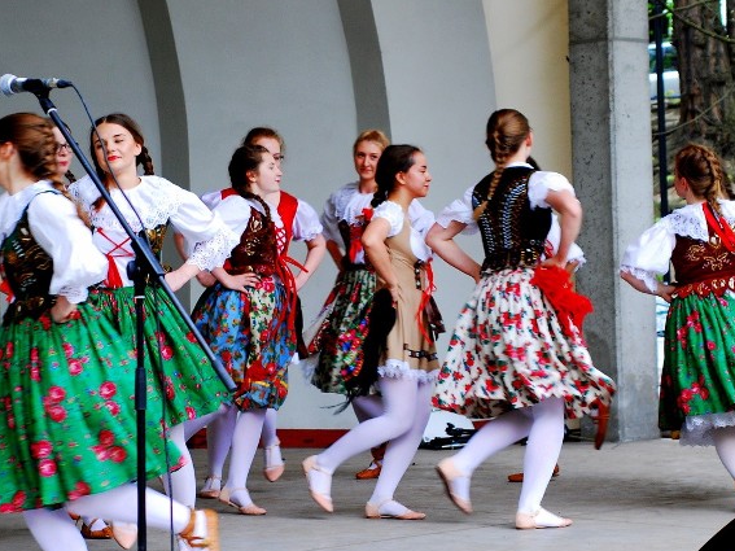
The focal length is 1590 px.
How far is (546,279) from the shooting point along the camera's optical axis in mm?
6201

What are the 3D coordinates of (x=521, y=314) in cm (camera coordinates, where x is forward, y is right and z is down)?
(620, 60, 15)

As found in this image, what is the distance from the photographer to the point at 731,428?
6.53 meters

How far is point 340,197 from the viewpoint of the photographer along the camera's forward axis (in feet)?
26.5

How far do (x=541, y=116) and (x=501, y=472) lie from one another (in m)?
2.58

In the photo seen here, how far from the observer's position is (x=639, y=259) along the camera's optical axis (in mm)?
6559

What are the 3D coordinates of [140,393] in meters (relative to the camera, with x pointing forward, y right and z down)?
(3.96, -0.56, 0.29)

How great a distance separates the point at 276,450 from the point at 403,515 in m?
1.30

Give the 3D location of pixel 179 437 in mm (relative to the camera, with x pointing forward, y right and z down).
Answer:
(6102, -718, 619)

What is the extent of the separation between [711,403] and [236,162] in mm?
2256

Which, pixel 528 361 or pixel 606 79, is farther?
pixel 606 79

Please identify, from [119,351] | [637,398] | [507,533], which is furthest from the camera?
[637,398]

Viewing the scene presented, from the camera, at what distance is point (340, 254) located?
26.5 ft

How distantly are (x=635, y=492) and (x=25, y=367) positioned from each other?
3.70m

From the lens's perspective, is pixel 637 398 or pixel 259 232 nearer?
pixel 259 232

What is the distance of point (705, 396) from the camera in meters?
6.47

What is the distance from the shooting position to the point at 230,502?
22.5ft

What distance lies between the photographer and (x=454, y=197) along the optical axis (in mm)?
9701

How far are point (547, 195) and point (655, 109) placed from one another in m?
15.8

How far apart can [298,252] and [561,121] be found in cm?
183

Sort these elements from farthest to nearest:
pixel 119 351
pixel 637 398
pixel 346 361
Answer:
pixel 637 398, pixel 346 361, pixel 119 351

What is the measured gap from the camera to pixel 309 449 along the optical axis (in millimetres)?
9729
